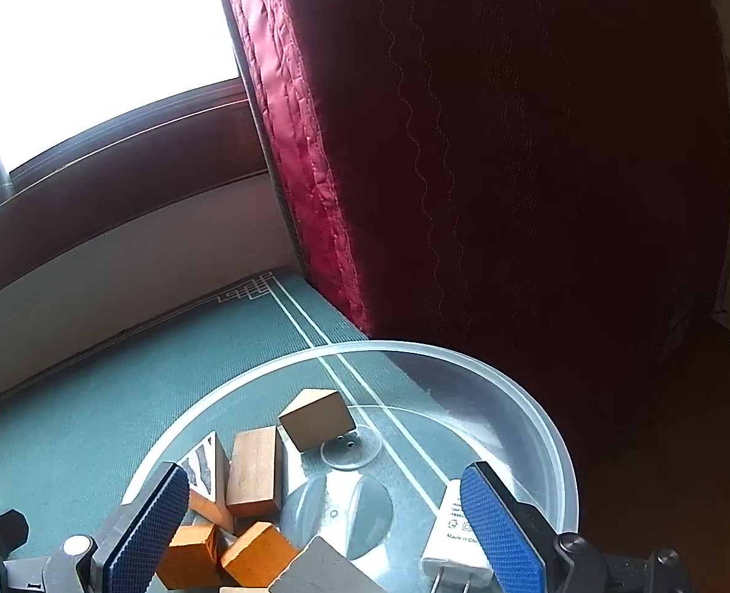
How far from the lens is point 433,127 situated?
285mm

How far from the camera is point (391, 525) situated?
6.16 inches

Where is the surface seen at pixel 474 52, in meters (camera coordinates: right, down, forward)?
(0.099, -0.218, 0.272)

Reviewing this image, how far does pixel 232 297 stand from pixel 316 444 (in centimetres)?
32.4

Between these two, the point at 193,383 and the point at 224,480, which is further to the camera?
the point at 193,383

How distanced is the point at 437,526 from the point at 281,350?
23.3cm

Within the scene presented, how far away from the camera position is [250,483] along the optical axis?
17.7 cm

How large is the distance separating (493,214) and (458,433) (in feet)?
0.689

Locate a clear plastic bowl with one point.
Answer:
[538, 419]

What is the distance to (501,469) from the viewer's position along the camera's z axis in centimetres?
17.3

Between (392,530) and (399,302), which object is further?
(399,302)

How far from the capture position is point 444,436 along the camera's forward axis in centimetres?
20.6

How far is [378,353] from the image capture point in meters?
0.248

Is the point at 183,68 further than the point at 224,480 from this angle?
Yes

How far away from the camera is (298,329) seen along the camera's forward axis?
0.363 meters

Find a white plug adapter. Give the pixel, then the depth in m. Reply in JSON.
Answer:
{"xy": [453, 543], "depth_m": 0.122}

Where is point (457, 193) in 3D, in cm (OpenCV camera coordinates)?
(8.0, -9.0, 31.1)

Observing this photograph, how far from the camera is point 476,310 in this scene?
0.356 metres

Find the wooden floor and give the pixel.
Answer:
[722,450]

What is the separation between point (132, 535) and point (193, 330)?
387mm
